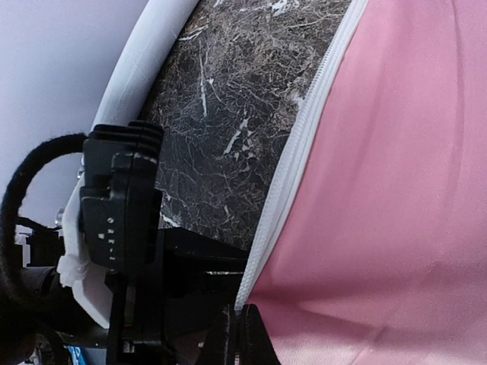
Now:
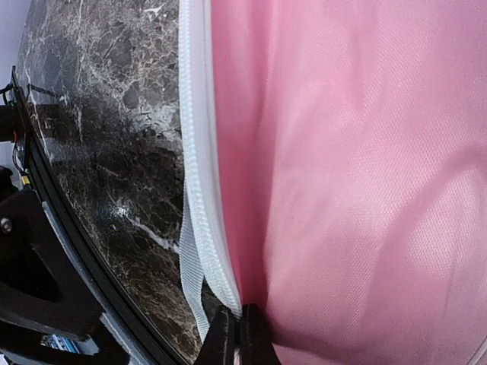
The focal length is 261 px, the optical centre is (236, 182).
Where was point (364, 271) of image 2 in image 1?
out of view
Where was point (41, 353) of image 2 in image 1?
out of view
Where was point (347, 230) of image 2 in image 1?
out of view
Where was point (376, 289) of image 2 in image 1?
out of view
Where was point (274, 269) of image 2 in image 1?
out of view
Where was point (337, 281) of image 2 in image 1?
out of view
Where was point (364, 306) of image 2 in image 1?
out of view
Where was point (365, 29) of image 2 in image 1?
out of view
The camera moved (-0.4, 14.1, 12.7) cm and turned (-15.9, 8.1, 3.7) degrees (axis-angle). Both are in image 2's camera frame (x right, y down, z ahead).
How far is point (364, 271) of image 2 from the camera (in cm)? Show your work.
In image 1: out of view, so can't triangulate
Depth by eye ≈ 6.9 cm
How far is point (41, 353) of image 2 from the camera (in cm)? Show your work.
In image 1: out of view, so can't triangulate
Depth by eye ≈ 8.0 cm
